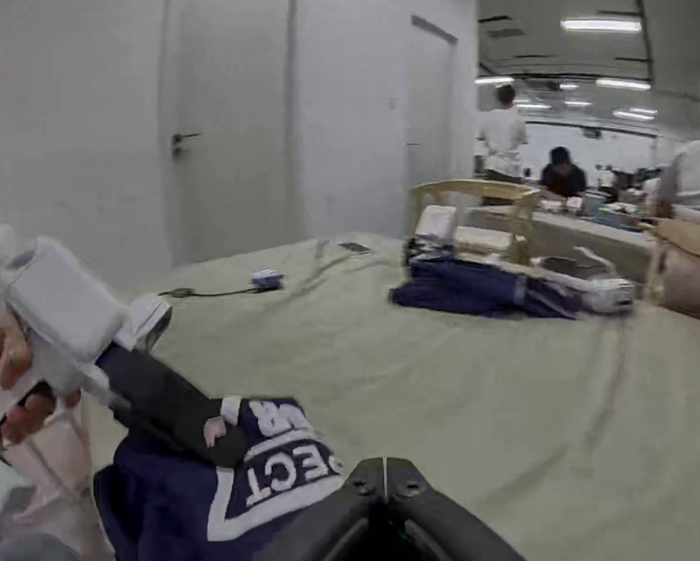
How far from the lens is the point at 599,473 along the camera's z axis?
0.26 metres

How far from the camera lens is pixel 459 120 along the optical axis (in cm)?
336.9

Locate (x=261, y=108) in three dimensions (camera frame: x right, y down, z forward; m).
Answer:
(-0.589, -1.114, 2.020)

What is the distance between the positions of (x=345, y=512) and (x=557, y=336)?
0.61 m

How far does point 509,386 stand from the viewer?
1.381 ft

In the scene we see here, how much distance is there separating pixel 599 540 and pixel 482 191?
186.9 centimetres

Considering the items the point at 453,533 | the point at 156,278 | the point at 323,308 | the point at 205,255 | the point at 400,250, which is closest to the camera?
the point at 453,533

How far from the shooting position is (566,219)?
6.749 feet

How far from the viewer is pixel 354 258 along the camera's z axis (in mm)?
1099

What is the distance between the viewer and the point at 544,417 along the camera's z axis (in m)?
0.35

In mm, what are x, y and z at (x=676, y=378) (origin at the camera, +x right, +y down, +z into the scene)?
(555, 154, 381)

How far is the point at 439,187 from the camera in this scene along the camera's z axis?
1758 millimetres

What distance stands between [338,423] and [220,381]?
195 millimetres

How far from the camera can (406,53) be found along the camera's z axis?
2603 mm

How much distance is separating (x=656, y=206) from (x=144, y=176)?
2431 mm

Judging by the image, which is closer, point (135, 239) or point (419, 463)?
point (419, 463)

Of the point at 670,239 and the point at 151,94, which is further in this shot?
the point at 151,94

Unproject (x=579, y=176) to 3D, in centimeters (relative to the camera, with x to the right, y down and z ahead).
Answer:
(210.8, -103.0, 262.4)

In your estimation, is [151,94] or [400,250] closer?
[400,250]

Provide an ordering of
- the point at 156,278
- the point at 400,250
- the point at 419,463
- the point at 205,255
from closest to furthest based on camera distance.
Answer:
the point at 419,463
the point at 156,278
the point at 400,250
the point at 205,255

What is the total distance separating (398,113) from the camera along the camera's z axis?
2.75 meters

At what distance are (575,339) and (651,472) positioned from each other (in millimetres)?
328
